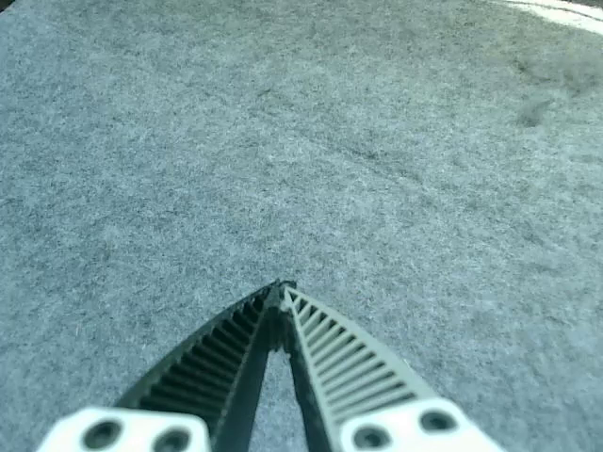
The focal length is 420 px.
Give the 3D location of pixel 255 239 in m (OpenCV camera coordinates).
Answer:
(-0.024, 0.008, 0.227)

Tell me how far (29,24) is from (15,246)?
8.67 inches

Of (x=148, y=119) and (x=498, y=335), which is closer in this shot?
(x=498, y=335)

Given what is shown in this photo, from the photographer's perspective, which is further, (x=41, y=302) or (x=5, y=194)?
(x=5, y=194)

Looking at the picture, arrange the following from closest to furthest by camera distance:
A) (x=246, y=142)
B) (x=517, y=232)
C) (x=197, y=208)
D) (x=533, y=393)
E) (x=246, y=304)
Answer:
1. (x=246, y=304)
2. (x=533, y=393)
3. (x=517, y=232)
4. (x=197, y=208)
5. (x=246, y=142)

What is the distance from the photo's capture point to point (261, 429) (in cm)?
17.9

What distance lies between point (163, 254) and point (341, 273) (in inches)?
3.76

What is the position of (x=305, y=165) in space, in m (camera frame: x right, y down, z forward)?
(0.003, -0.035, 0.249)

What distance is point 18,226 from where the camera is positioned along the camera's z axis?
0.804 ft

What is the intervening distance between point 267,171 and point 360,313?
0.100m

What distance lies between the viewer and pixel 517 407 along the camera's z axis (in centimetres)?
17.5

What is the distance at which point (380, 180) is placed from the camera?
0.238 metres

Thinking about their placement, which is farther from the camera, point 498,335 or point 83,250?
point 83,250

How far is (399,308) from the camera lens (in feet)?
0.656

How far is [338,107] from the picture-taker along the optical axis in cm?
27.0

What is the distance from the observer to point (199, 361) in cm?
9.4

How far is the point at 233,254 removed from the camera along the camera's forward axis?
8.81 inches

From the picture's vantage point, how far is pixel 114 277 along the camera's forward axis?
0.732 feet

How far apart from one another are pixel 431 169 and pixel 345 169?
48 millimetres

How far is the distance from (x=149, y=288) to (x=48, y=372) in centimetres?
5.8

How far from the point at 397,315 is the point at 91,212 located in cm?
17.9

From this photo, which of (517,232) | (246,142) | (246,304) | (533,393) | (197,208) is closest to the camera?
(246,304)

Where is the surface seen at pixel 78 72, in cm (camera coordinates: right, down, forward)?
(-16.2, -11.1, 31.1)
